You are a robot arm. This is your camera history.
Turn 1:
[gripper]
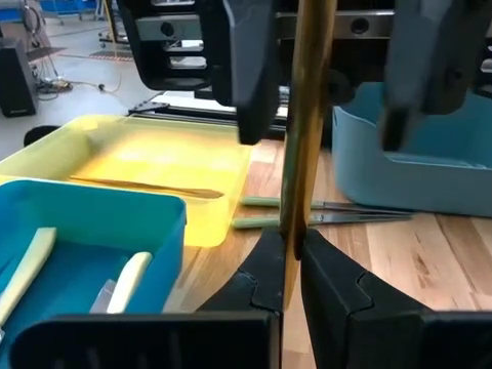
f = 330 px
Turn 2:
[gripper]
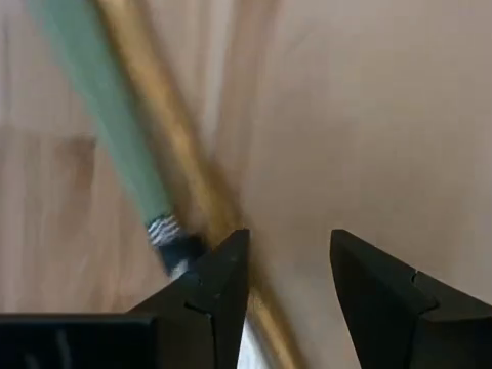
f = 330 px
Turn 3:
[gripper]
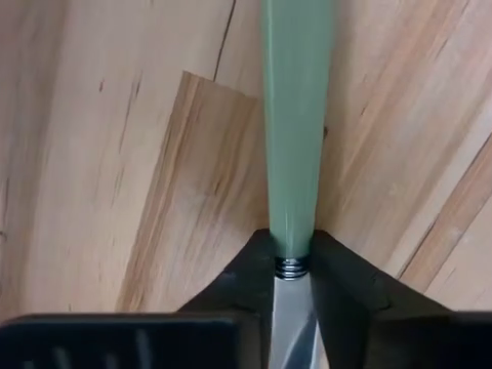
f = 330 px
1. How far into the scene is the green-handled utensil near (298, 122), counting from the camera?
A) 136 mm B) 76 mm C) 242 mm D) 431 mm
B
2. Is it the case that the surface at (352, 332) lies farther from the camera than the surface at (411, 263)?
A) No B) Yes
A
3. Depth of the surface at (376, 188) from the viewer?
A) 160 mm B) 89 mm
B
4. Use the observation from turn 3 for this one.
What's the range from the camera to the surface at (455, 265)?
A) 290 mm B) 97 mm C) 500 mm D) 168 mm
B
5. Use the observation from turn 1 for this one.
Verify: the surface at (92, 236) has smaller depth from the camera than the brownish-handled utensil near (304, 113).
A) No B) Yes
A
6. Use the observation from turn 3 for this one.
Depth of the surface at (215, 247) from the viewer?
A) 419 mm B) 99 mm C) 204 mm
B
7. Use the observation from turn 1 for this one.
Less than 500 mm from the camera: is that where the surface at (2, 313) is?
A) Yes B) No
A
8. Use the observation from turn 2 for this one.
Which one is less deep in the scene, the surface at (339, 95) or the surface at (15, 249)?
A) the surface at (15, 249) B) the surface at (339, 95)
B
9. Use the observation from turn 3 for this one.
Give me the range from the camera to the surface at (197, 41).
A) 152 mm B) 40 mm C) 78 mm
C
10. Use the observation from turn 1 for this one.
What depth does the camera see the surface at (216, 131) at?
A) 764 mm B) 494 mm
B
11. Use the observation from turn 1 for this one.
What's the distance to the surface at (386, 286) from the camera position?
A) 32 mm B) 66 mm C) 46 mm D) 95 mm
B
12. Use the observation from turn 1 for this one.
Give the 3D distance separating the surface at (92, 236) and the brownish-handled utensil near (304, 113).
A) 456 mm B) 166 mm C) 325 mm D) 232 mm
C
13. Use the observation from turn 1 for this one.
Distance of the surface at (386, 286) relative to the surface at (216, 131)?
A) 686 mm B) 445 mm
B
